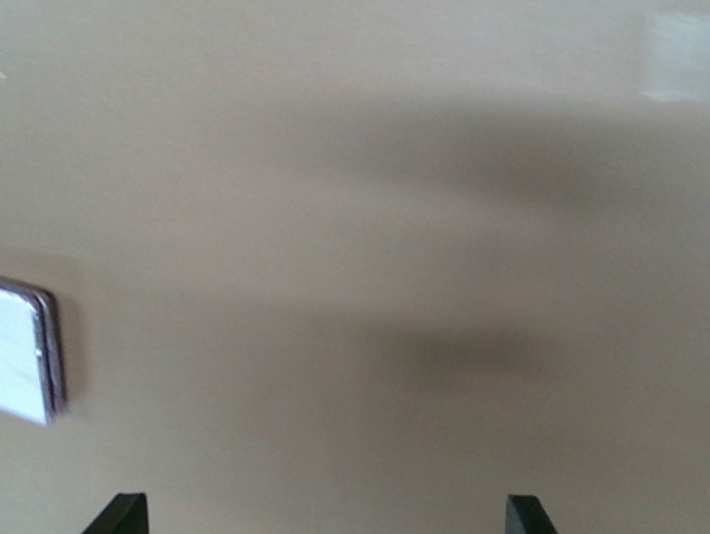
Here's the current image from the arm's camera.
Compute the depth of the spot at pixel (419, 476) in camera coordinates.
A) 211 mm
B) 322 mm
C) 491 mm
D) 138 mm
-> B
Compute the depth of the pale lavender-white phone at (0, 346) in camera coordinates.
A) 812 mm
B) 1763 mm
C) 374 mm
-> C
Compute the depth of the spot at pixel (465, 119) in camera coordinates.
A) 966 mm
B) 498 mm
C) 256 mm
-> C
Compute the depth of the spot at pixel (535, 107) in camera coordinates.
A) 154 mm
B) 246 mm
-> B
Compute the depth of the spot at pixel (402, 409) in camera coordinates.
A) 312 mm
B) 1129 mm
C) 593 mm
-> A
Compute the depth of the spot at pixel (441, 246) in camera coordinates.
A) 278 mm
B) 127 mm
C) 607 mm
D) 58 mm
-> A
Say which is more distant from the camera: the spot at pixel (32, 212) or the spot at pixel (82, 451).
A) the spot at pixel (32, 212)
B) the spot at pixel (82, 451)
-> B
